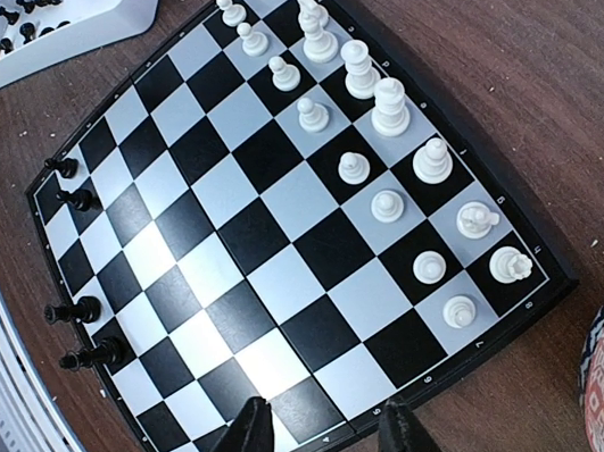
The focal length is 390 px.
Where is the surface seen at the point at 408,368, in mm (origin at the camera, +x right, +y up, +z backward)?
(53, -72, -181)

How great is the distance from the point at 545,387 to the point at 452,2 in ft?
0.783

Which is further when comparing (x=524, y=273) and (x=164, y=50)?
(x=164, y=50)

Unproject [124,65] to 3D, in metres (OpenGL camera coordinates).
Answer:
(-0.143, 0.126, -0.267)

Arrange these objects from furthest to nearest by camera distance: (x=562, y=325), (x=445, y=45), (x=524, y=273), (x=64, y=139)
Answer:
(x=64, y=139)
(x=445, y=45)
(x=562, y=325)
(x=524, y=273)

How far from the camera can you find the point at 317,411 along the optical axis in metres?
0.192

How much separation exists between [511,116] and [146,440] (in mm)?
306

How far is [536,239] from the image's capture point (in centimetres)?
16.8

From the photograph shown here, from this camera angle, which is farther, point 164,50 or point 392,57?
point 164,50

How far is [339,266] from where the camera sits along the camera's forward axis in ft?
0.636

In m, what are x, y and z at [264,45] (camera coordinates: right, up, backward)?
(-0.023, 0.106, -0.211)

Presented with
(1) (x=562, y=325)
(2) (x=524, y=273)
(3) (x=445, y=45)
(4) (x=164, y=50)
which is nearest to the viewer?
(2) (x=524, y=273)

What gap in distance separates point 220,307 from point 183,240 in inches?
1.75

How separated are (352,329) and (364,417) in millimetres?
49

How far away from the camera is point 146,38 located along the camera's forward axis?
26.4 cm

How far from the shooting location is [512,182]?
0.616 feet

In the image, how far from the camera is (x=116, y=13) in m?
0.235

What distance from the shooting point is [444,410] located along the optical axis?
0.189 metres

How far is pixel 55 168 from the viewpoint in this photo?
0.239m

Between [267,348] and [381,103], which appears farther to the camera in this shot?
[267,348]

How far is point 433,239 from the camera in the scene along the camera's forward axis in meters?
0.182

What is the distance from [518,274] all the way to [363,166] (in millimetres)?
89

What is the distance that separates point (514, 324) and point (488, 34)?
6.62 inches
